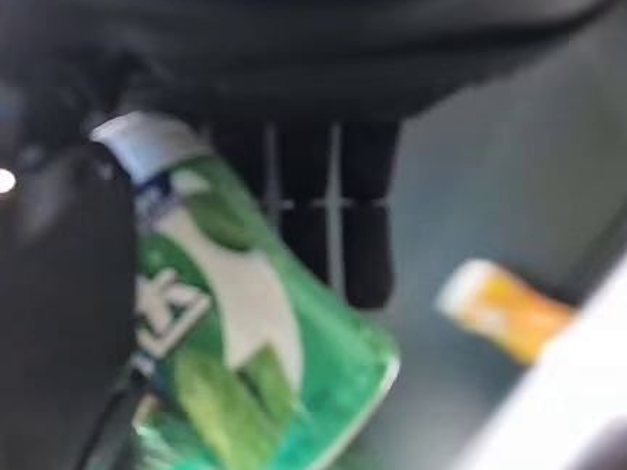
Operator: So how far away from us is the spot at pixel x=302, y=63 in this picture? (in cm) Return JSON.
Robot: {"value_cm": 6.2}
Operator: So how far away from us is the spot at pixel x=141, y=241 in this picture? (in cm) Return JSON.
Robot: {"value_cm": 7.8}
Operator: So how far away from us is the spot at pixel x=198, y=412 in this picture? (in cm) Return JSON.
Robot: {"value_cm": 8.3}
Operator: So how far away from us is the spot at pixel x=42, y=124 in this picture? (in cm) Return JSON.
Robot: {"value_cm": 6.1}
